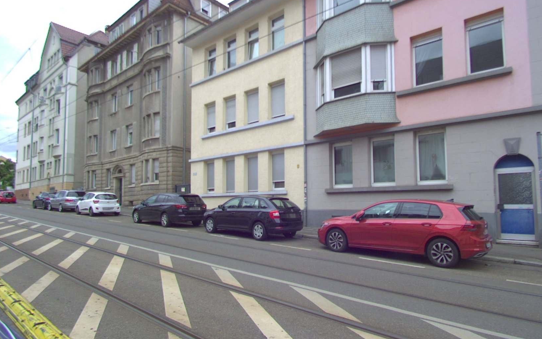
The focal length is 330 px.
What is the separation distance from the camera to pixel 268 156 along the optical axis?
622 inches

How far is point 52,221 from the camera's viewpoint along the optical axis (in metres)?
16.4

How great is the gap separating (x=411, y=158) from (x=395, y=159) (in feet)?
3.37

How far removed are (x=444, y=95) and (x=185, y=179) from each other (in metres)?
17.3

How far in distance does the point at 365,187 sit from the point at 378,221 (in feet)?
14.4

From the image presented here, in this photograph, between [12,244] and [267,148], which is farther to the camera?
[267,148]

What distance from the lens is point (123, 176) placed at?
26.9 metres

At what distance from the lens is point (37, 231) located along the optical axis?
1230 cm

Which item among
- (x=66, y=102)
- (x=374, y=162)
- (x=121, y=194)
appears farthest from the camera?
(x=66, y=102)

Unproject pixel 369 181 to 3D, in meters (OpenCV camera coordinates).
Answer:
(3.74, 0.42, 12.33)

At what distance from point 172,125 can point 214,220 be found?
1236 cm

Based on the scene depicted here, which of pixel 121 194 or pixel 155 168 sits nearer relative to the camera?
pixel 155 168

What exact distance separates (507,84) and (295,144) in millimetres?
7813

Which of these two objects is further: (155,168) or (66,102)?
(66,102)

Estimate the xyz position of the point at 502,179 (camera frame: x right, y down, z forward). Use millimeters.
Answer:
(6889, 287, 9655)

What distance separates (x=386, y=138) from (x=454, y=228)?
6241 millimetres

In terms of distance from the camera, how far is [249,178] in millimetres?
16806

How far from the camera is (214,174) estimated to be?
18.4 metres

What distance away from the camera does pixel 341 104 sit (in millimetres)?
12585

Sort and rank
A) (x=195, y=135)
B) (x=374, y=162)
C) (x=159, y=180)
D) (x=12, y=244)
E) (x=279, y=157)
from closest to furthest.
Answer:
1. (x=12, y=244)
2. (x=374, y=162)
3. (x=279, y=157)
4. (x=195, y=135)
5. (x=159, y=180)

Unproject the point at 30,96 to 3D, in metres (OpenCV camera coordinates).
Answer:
(-34.03, -9.96, 47.33)

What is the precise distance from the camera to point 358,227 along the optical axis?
8.33 m

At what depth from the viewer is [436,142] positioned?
11.4 m
